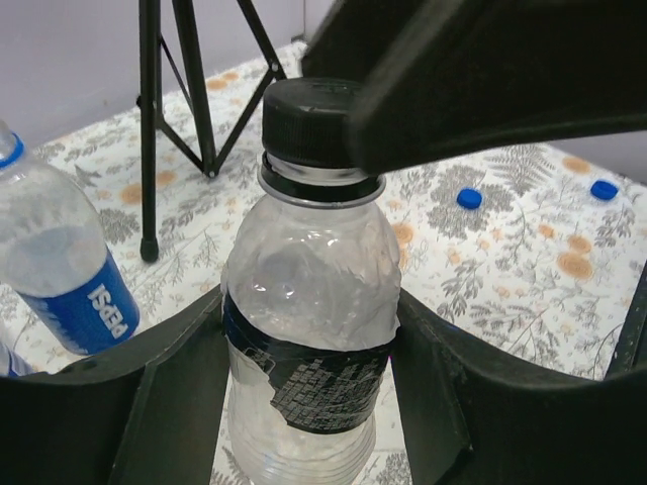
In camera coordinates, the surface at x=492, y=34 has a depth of 6 centimeters.
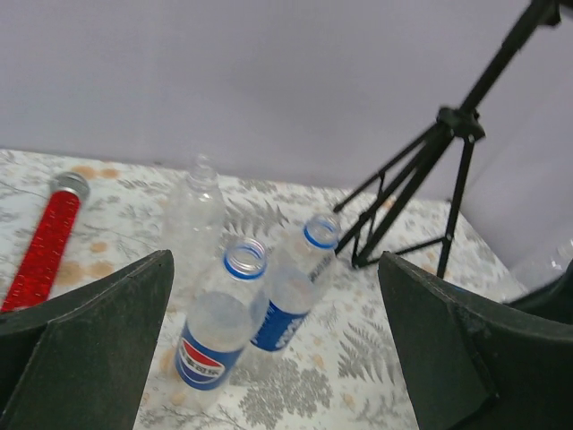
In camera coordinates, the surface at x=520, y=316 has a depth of 8 centimeters.
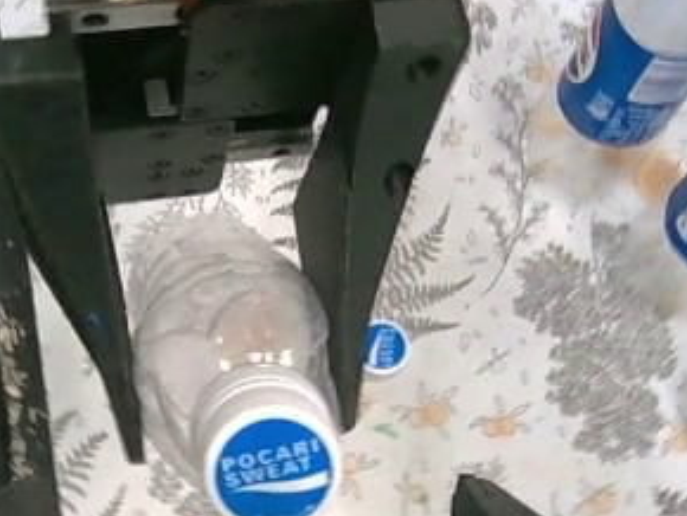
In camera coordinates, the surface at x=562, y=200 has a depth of 53 centimeters.
